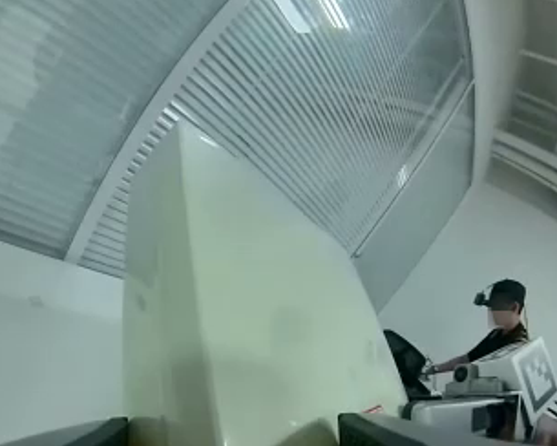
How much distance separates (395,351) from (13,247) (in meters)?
1.540

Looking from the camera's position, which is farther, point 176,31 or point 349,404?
point 176,31

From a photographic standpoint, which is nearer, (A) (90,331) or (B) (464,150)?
(A) (90,331)

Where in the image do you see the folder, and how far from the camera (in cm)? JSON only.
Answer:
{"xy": [249, 315], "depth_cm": 8.9}

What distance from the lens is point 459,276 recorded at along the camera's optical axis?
1.966 meters

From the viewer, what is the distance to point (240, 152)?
0.690 m

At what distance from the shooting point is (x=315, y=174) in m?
0.897

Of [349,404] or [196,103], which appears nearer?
[349,404]

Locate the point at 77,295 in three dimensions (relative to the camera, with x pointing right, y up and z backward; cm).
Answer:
(-36.3, -11.8, -40.5)

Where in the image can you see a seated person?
(495, 335)

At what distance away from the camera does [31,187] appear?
40.0cm

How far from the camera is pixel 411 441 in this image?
5.2cm

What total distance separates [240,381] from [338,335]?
0.069 meters

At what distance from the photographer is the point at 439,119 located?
1.286 metres

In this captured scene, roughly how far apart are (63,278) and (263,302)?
1.639 feet

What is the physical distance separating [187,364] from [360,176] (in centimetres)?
107.5

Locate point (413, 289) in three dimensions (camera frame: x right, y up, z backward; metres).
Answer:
(1.064, -0.479, -2.045)

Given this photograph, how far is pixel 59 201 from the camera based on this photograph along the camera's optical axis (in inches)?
17.60

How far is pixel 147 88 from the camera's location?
1.585 ft
